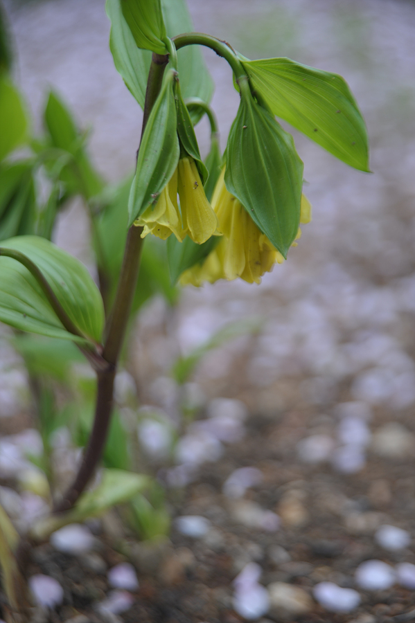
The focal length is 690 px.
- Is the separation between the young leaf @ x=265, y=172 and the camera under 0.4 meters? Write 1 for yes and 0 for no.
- 1
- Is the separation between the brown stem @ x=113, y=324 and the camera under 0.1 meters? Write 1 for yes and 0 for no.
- 0
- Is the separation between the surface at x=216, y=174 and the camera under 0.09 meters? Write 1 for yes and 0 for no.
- 0
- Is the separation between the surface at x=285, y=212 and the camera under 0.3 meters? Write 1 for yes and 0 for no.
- 1
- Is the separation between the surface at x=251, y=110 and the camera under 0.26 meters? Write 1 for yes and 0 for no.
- 1
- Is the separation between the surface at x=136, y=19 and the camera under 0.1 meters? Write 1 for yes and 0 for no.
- 0
